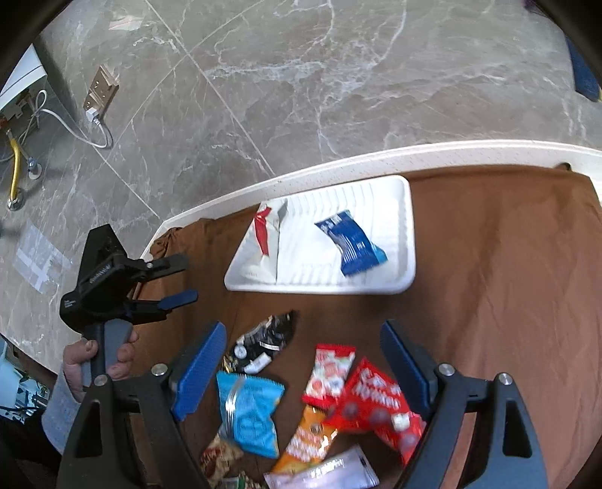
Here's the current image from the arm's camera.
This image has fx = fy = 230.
Q: Compare the white-and-red packet near (x=263, y=241) with the white ribbed plastic tray near (x=399, y=278): which one is closer to the camera?
A: The white ribbed plastic tray
Q: hey which is further back, the spot at pixel (x=271, y=260) or the blue packet near (x=352, y=243)
A: The spot at pixel (x=271, y=260)
Q: I need to know: is the spot at pixel (x=386, y=197) over 20 inches from the camera? (yes/no)
A: No
Q: I'm trying to tell which is farther from the camera, the spot at pixel (x=187, y=108) or the spot at pixel (x=329, y=89).
A: The spot at pixel (x=187, y=108)
Q: Give an estimate of the distance between the spot at pixel (x=210, y=332) and the white-and-red packet near (x=263, y=241). Answer in inches.
A: 11.1 inches
